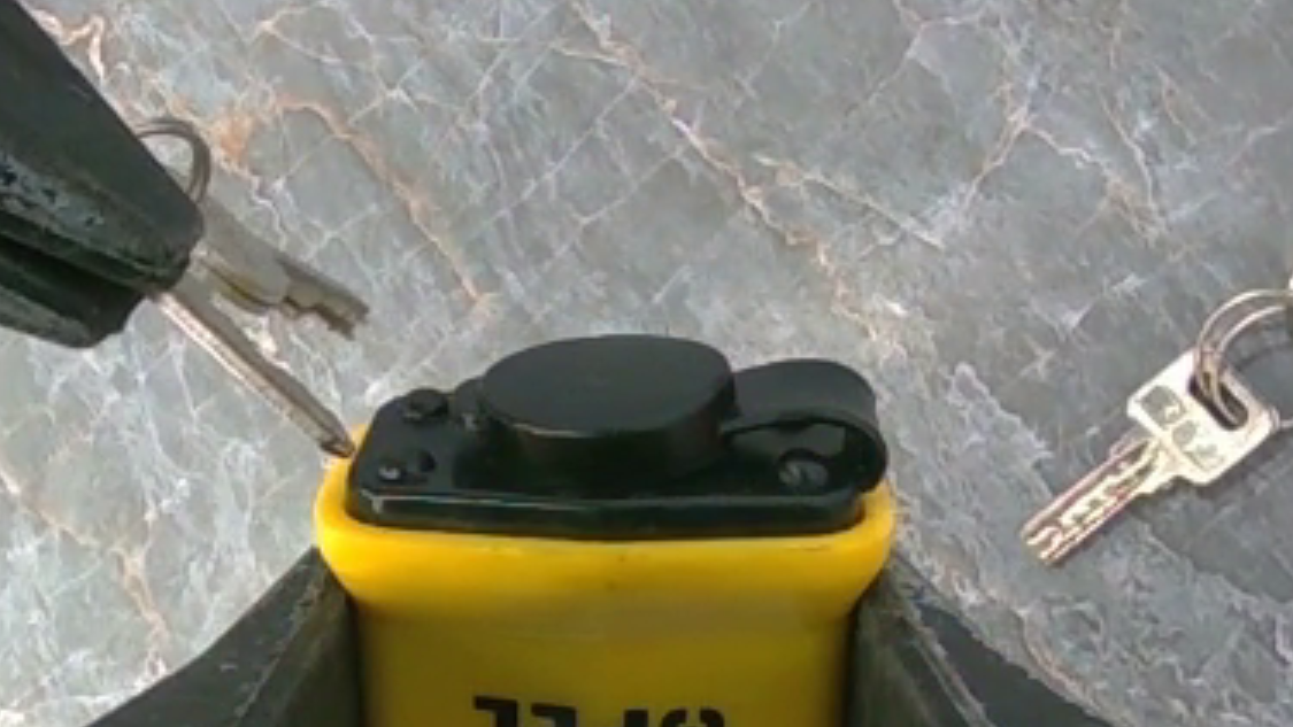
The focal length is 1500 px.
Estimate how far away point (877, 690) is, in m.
0.12
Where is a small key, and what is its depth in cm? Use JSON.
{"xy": [1187, 446], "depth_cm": 22.3}
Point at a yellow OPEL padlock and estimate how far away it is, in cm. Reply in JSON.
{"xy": [608, 518], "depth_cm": 12.4}
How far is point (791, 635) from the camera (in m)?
0.13
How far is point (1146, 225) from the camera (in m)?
0.23
